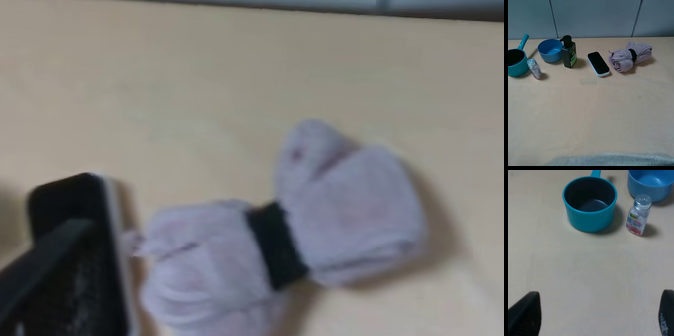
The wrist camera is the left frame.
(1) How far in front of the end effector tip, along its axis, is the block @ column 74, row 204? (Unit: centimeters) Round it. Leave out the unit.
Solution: 30
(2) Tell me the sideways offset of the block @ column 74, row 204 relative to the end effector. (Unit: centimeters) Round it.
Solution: 16 to the left
